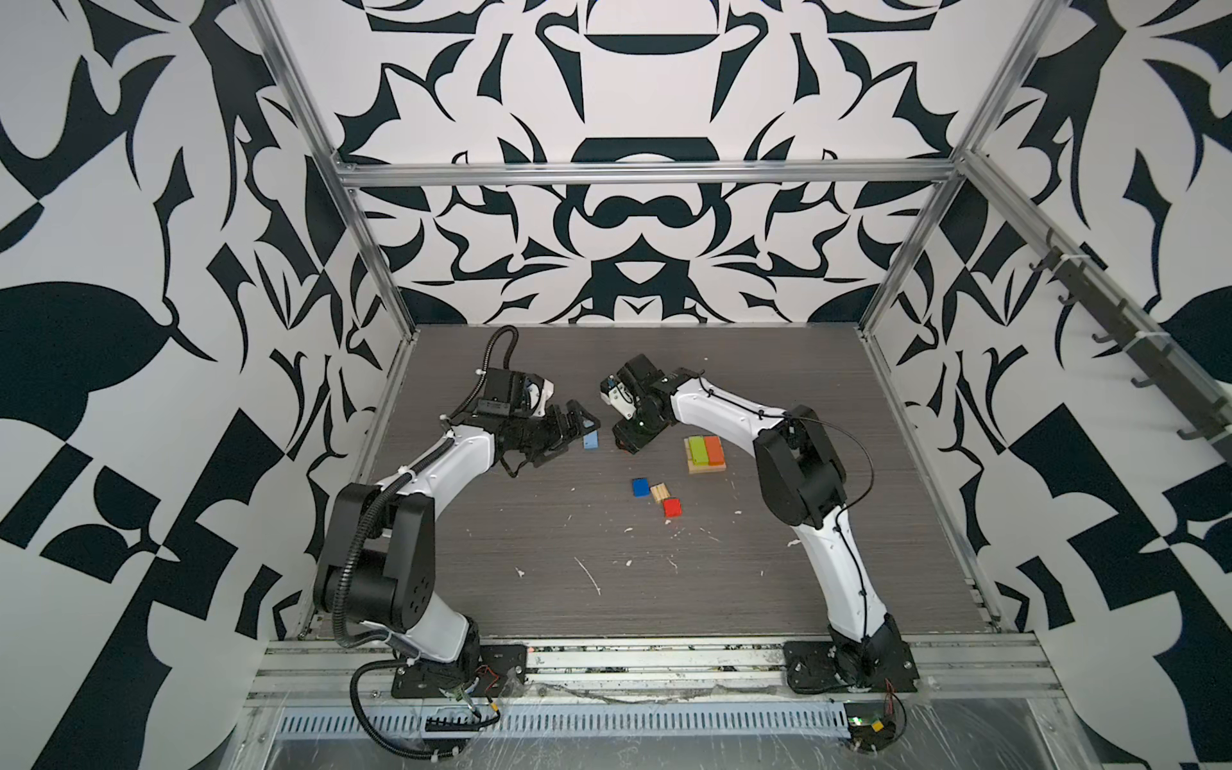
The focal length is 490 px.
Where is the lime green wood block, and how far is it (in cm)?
(697, 443), 99.2 cm
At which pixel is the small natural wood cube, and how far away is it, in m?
(660, 491), 0.935 m
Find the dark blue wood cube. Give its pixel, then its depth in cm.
(641, 487), 94.3 cm
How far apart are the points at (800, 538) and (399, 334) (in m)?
1.077
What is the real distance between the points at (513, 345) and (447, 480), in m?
0.317
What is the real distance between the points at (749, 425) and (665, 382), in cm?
18.1
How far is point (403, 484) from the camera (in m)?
0.499
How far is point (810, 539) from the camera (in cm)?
61.4
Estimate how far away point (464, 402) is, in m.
0.732
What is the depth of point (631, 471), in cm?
97.8
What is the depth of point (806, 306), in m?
1.248
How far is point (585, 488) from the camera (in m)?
0.956
